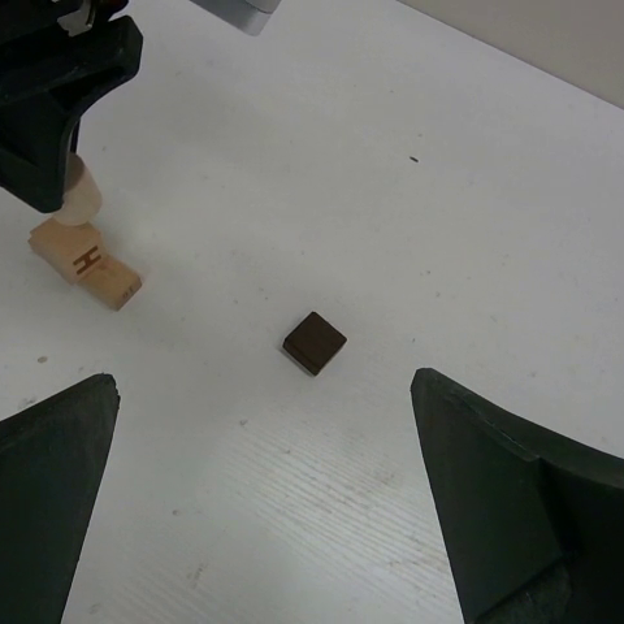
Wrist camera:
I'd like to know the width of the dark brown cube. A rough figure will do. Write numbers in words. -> Three centimetres
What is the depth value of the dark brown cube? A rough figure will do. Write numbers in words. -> Thirty-three centimetres
